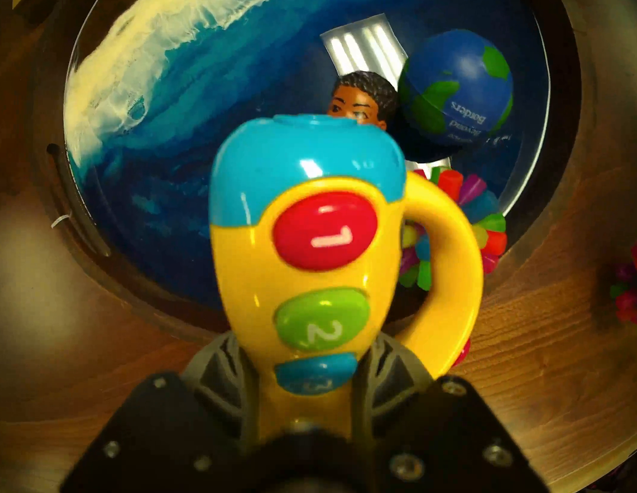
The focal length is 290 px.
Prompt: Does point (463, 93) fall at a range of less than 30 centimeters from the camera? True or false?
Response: True.

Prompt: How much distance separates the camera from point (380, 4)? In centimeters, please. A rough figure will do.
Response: 19 centimeters.

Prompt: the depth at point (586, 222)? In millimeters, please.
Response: 203 millimeters.

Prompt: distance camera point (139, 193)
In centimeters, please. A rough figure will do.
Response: 22 centimeters.

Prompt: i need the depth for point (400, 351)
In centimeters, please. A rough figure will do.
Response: 10 centimeters.

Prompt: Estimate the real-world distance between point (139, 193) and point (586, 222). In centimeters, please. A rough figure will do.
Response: 36 centimeters.

